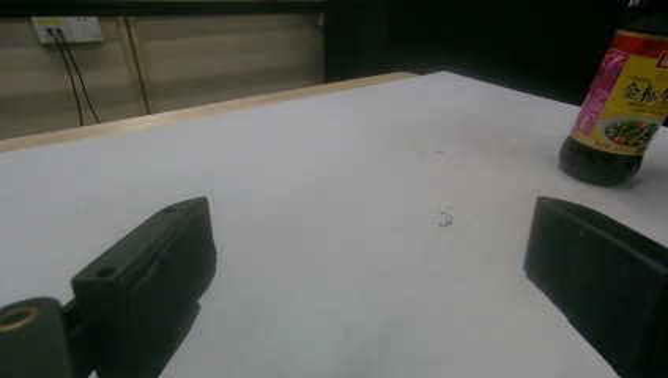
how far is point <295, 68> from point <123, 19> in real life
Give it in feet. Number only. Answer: 2.7
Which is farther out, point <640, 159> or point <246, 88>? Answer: point <246, 88>
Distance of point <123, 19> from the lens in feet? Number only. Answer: 4.0
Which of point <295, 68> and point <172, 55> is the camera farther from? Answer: point <295, 68>
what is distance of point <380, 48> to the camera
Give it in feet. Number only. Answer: 4.2
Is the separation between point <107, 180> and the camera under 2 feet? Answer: yep
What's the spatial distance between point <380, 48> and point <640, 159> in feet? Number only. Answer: 3.6
